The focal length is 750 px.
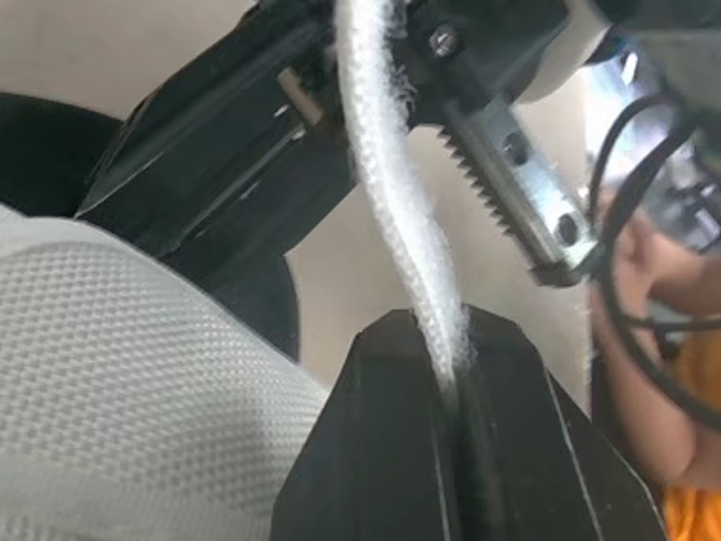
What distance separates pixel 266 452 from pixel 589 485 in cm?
4.6

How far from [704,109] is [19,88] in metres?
0.146

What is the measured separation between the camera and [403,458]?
0.063 metres

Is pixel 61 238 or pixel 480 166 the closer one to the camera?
pixel 61 238

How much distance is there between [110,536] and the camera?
7.3 cm

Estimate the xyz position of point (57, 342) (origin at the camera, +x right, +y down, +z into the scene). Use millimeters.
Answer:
(-36, 9, 88)

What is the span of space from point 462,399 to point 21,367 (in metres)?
0.050

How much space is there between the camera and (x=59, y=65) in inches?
7.10

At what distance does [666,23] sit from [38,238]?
91 mm

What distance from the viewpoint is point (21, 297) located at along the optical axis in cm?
9.0

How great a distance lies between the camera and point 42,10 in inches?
7.22

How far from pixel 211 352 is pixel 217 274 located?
1.53 inches

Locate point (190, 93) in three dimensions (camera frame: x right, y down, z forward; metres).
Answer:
(-0.027, -0.028, 0.121)

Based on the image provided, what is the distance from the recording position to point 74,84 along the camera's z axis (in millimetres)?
181

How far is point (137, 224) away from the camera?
0.125 meters

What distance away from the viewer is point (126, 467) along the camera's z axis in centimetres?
7.9

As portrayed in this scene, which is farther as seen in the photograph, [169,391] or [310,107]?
[310,107]

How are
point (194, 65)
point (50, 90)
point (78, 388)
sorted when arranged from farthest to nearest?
point (50, 90), point (194, 65), point (78, 388)

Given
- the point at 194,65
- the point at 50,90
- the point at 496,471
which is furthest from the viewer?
the point at 50,90

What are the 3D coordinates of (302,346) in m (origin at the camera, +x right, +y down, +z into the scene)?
(-0.015, 0.019, 0.192)

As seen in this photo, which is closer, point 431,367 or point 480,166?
point 431,367

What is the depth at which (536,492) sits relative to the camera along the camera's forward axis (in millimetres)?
60
